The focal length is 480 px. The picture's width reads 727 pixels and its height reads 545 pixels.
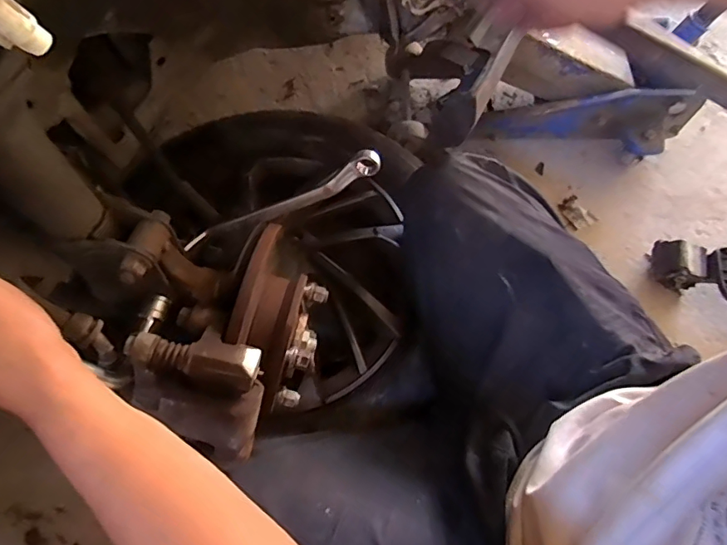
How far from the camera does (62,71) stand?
0.51 m

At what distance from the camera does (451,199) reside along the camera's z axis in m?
0.57

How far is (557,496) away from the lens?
38.4 centimetres

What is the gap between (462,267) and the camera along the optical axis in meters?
0.56

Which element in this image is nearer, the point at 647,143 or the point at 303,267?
the point at 303,267

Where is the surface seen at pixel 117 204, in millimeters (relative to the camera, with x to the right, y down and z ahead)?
(-196, -54, 381)

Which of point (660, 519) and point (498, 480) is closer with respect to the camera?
point (660, 519)

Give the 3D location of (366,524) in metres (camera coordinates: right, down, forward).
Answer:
(0.003, 0.237, 0.451)

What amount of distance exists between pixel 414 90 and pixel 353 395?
0.72 m

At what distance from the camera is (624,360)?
0.47m

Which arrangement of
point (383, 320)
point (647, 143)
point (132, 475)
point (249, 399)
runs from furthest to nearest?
1. point (647, 143)
2. point (383, 320)
3. point (249, 399)
4. point (132, 475)

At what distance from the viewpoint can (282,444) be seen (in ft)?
1.68

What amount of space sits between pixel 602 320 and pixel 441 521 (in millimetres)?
259

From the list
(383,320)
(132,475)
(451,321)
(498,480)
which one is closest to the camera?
(132,475)

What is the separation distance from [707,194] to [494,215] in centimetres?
66.3

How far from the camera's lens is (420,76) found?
1.04 m

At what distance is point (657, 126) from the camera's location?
0.88 meters

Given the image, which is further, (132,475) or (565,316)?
(565,316)

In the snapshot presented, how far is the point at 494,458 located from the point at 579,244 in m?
0.26

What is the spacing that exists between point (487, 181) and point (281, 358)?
335mm

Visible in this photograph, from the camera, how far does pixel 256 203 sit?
746 millimetres

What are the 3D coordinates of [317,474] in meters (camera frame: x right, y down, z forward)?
(-0.046, 0.203, 0.481)

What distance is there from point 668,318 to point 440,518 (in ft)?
2.15
